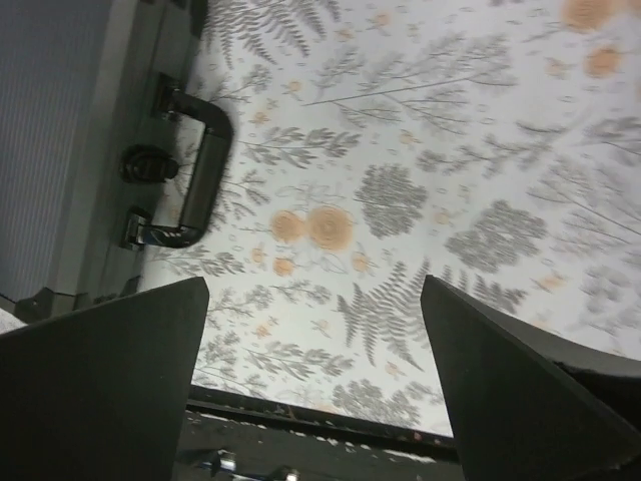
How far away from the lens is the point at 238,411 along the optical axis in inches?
16.12

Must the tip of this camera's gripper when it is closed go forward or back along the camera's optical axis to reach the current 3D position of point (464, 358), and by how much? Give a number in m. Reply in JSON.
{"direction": "back", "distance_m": 0.039}

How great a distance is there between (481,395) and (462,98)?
0.882 feet

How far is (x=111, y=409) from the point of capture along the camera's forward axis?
0.078 meters

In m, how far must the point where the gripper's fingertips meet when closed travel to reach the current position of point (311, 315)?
0.226

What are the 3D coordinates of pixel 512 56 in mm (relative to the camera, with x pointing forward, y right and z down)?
(294, 147, -140)

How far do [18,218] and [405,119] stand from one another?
0.331 meters

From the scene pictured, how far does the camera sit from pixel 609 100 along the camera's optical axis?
0.282 m

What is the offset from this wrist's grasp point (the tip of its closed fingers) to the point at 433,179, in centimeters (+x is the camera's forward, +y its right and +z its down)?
(17.3, 9.6, -6.9)

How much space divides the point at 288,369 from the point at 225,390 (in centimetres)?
7.8

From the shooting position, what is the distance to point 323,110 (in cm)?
33.9

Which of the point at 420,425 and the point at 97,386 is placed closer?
the point at 97,386

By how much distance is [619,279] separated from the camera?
296 mm

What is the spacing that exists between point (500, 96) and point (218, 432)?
416mm

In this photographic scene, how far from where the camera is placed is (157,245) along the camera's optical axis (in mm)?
365

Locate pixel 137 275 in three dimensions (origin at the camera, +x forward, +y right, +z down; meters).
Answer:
(0.405, -0.188, 0.034)

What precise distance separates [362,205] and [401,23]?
0.490ft

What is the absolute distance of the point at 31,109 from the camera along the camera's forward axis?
303mm

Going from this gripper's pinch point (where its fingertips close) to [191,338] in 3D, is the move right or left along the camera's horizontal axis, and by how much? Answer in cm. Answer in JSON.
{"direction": "left", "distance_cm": 3.9}

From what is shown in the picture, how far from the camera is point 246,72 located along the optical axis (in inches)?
13.90

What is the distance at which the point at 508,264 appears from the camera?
12.44 inches

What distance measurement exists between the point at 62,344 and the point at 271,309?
1.032 ft

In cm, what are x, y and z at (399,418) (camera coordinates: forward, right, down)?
(36.1, 7.4, 16.3)

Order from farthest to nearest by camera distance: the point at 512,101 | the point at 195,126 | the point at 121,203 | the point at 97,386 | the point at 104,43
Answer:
the point at 195,126
the point at 121,203
the point at 512,101
the point at 104,43
the point at 97,386

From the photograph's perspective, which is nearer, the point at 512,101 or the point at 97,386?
the point at 97,386

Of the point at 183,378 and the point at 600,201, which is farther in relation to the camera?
the point at 600,201

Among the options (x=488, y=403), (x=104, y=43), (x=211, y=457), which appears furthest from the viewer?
(x=211, y=457)
